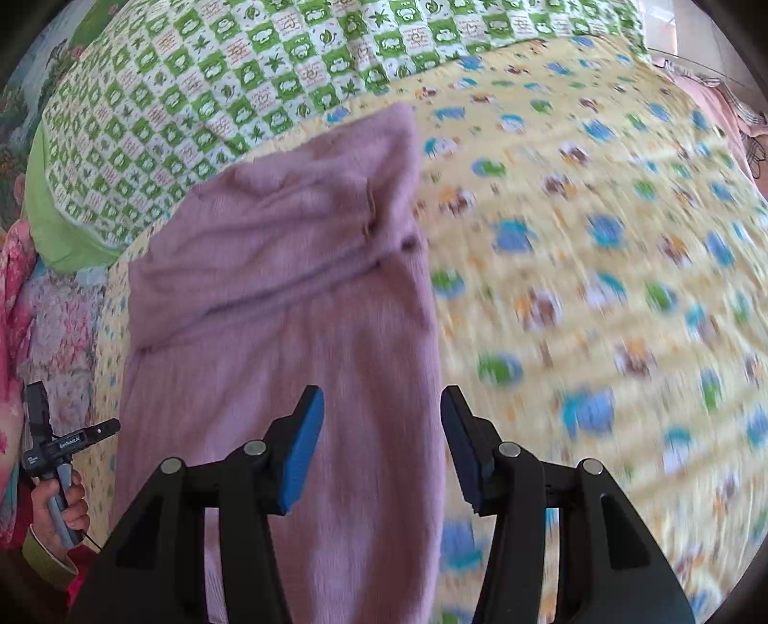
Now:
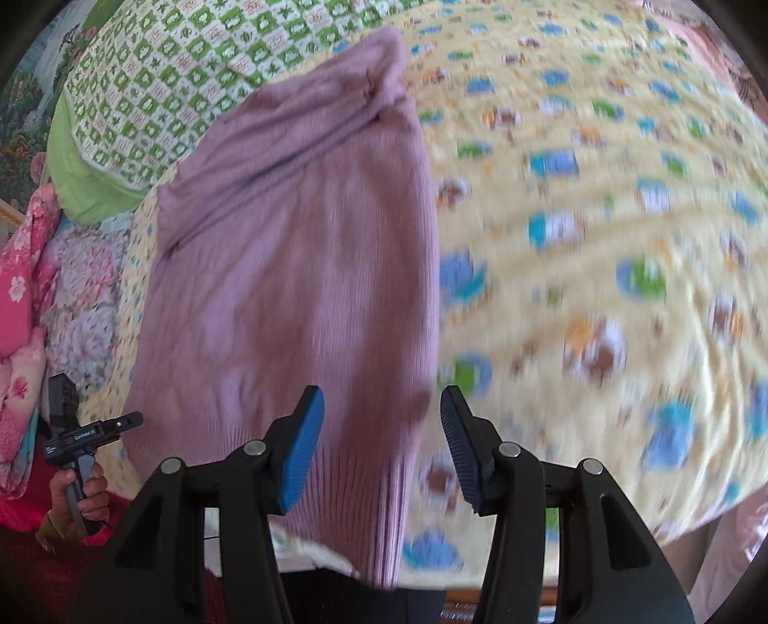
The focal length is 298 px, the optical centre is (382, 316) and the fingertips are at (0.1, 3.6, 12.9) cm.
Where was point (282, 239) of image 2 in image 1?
[264, 406]
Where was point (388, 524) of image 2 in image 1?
out of view
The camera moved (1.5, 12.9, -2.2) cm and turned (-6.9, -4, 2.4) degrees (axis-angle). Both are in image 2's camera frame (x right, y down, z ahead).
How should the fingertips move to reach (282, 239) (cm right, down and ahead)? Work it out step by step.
Match in image 1: (264, 406)
Lens distortion: too large to triangulate
Depth ≈ 25.8 cm
Right of the camera ≈ -9.2 cm
Down from the camera ≈ -7.1 cm
Offset = (right, down, depth) - fingertips = (-9.2, -7.1, 25.8) - (0.1, 3.6, 12.9) = (-9.3, -10.7, 12.9) cm
Between the fingers? no
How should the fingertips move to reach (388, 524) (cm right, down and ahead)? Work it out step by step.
Match in image 1: out of view, so can't triangulate
Depth ≈ 11.5 cm
Right of the camera ≈ 0.3 cm
Down from the camera ≈ 9.8 cm
Offset = (right, down, depth) - fingertips = (0.3, 9.8, 11.5) - (0.1, 3.6, 12.9) = (0.2, 6.2, -1.4) cm
Between the fingers? no
